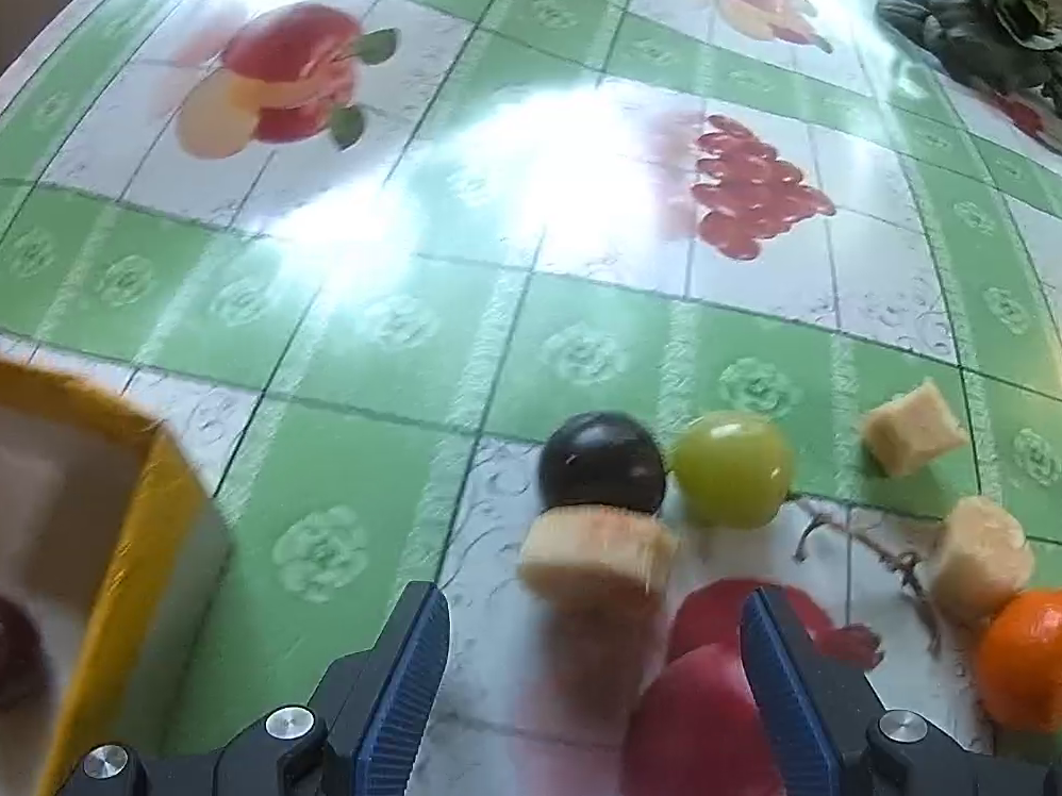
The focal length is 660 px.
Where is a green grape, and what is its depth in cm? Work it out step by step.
Pixel: (731, 465)
Edges: (670, 470), (793, 470)
Size in pixels = 793 - 670 = 123 px
True size ~ 2.8 cm
Distance = focal length * true size / size in pixels = 660 * 2.8 / 123 = 15.0 cm
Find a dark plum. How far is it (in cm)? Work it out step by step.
Pixel: (603, 463)
Edges: (539, 459), (665, 464)
Size in pixels = sqrt((665 - 539)**2 + (464 - 459)**2) = 126 px
True size ~ 2.7 cm
Distance = focal length * true size / size in pixels = 660 * 2.7 / 126 = 14.1 cm
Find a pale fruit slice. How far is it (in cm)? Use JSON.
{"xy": [598, 556], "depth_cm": 12.1}
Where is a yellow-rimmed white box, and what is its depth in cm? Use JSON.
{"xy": [138, 516], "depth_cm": 9.6}
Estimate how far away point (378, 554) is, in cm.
14.0
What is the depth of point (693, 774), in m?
0.123
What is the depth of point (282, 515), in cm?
14.2
